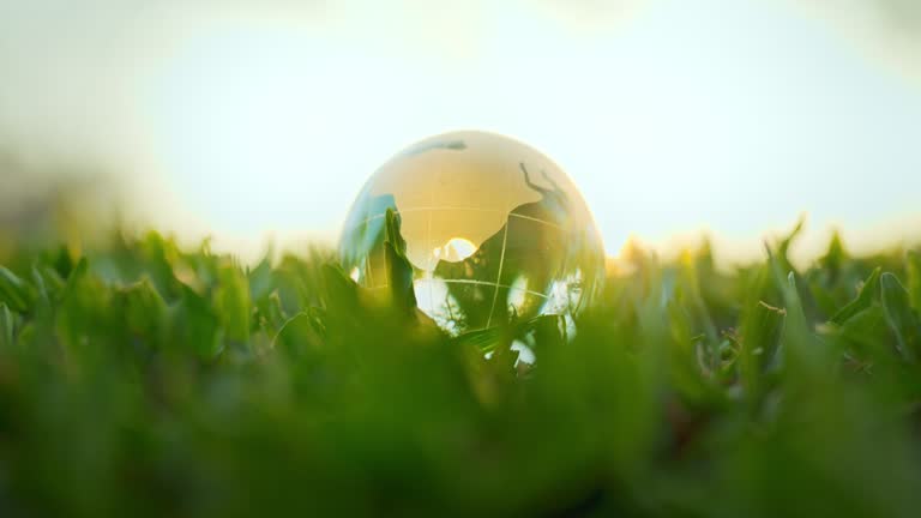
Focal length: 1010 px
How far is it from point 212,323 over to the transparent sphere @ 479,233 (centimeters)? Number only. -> 6.8
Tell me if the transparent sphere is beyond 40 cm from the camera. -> No.
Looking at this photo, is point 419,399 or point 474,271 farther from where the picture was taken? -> point 474,271
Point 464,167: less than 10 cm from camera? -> No.
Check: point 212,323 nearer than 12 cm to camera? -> No.
